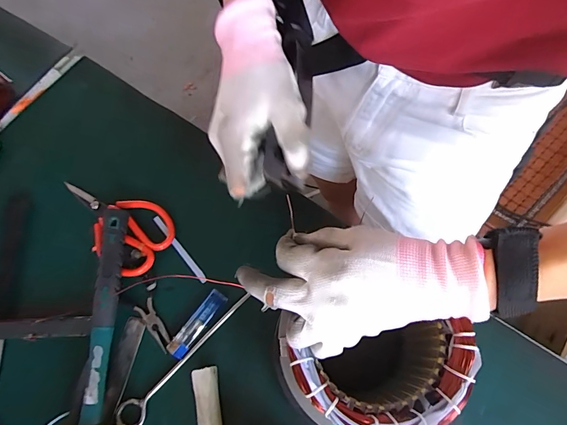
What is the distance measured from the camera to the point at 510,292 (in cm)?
21.4

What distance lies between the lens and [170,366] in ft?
1.366

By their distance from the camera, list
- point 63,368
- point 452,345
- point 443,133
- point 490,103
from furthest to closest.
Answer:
point 63,368 → point 443,133 → point 490,103 → point 452,345

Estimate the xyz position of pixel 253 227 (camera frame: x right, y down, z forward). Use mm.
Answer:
(-42, 24, 542)

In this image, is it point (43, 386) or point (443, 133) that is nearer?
point (443, 133)

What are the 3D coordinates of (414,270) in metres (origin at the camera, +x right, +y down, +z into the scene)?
(0.087, 0.039, 0.233)

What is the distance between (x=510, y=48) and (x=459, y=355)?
0.762 feet

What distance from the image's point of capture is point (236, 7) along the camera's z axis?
290 mm

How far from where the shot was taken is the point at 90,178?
1.644ft

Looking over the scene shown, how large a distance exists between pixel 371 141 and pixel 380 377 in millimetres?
263

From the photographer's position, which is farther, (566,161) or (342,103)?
(566,161)

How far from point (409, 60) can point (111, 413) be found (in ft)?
1.507

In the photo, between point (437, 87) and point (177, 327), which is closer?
point (437, 87)

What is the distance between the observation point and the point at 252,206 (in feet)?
1.820

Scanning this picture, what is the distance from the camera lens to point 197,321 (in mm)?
427

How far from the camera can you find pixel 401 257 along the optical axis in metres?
0.238

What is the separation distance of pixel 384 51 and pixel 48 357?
46.6 cm

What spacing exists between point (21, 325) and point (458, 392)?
44.1 centimetres

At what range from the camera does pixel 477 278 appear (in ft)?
0.713

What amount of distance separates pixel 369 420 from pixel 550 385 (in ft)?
0.940

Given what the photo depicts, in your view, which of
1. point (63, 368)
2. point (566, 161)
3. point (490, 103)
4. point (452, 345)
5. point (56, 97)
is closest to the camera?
point (452, 345)

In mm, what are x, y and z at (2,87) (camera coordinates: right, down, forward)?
(-392, -173, 556)

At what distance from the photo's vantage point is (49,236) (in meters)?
0.473
